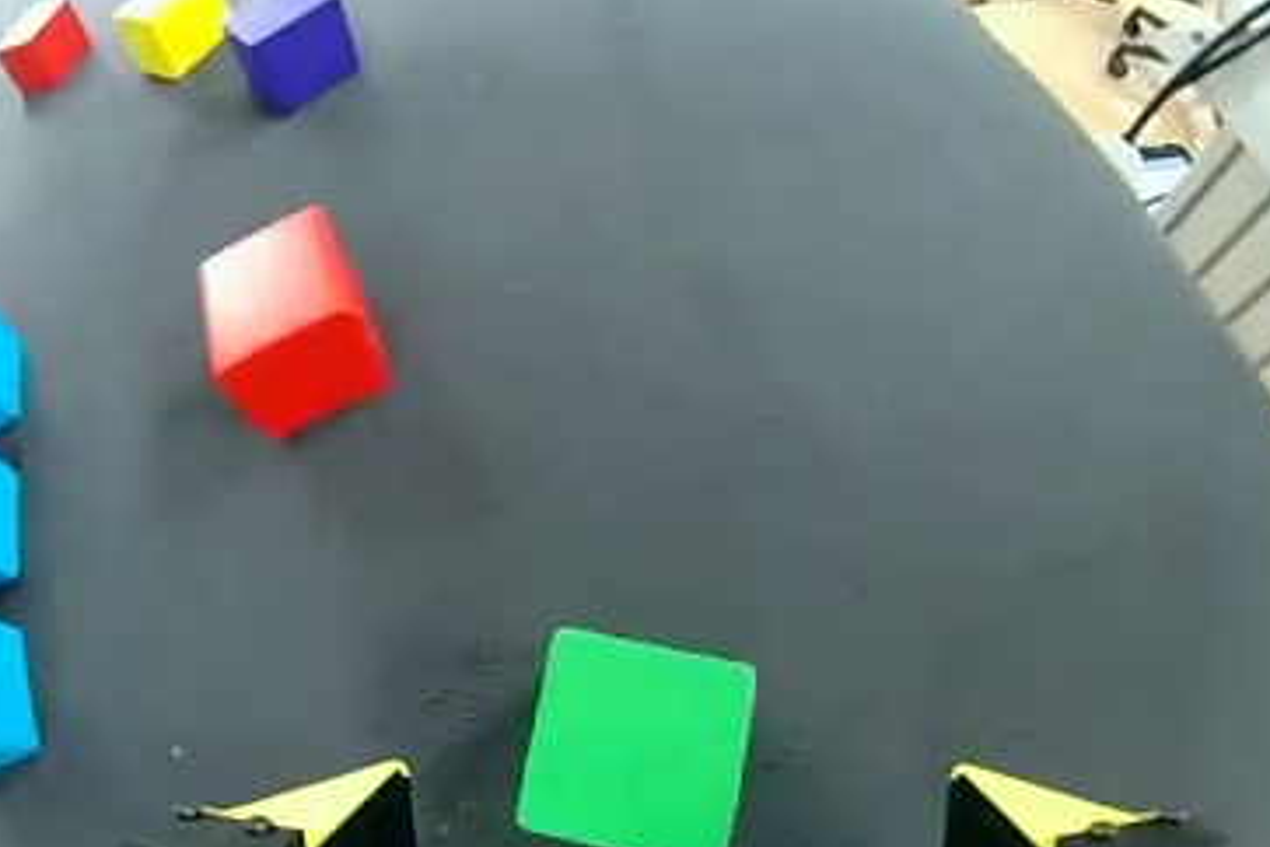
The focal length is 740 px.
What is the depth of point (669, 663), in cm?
10.3
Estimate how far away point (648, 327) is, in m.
0.15
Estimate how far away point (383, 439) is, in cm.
14.3
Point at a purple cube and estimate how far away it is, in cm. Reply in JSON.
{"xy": [288, 29], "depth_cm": 15.1}
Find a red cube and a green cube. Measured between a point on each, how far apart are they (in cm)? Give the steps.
Red cube: pixel (299, 351), depth ≈ 12.3 cm
Green cube: pixel (638, 722), depth ≈ 10.0 cm
Offset across the image ≈ 8.8 cm
Depth offset = 12.3 − 10.0 = 2.3 cm
Straight-line distance = √(offset across the image² + depth offset²) = √(8.8² + 2.3²) = 9.1 cm
